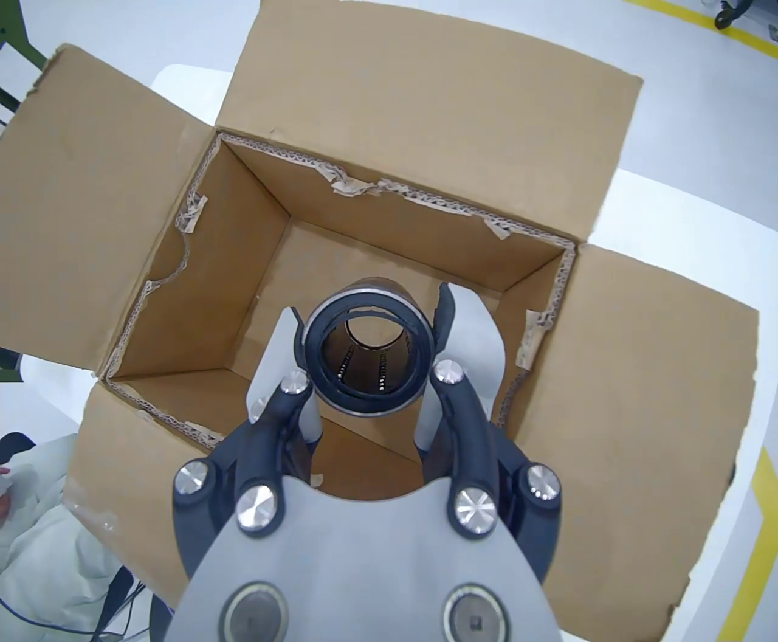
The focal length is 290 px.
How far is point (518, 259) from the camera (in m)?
0.24
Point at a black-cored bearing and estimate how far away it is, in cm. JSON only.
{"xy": [363, 380], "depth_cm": 11.0}
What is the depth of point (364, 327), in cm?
34.9
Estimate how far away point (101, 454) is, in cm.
20.8
